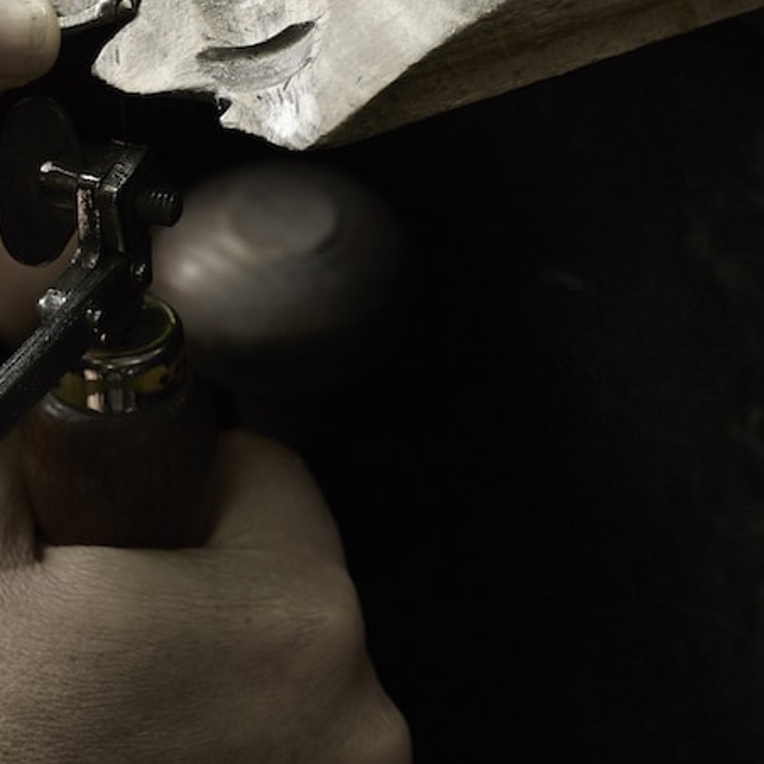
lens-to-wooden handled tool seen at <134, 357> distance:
34.7 cm
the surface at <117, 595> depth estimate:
36.0 cm
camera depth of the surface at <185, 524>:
37.0 cm
